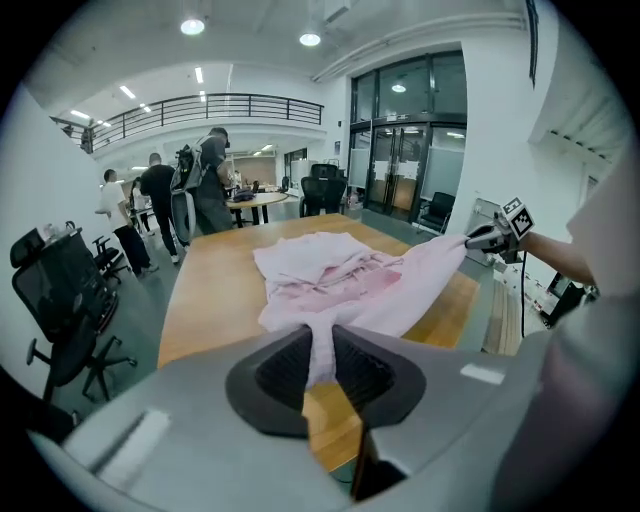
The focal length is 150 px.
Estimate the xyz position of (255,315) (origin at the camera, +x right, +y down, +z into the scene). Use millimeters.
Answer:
(-154, 154, 343)

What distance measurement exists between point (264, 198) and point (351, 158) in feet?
13.515

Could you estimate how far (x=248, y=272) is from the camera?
0.489 meters

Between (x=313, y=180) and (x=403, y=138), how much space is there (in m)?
3.350

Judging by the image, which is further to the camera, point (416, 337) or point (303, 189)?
point (303, 189)

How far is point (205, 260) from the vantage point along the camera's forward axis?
543 mm

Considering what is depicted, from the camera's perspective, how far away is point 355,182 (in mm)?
4769

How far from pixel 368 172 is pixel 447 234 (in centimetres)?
285.5

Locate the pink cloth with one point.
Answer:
(322, 344)

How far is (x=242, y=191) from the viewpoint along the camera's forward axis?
71.56 inches

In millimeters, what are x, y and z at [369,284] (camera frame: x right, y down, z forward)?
(142, 86, 400)

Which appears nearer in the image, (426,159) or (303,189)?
(303,189)

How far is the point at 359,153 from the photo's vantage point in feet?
13.992

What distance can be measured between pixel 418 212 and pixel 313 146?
483.8 cm

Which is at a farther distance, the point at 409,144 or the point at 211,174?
the point at 409,144

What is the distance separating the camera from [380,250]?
0.652 metres

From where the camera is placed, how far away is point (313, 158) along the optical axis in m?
5.699

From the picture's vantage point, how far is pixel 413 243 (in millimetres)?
2673
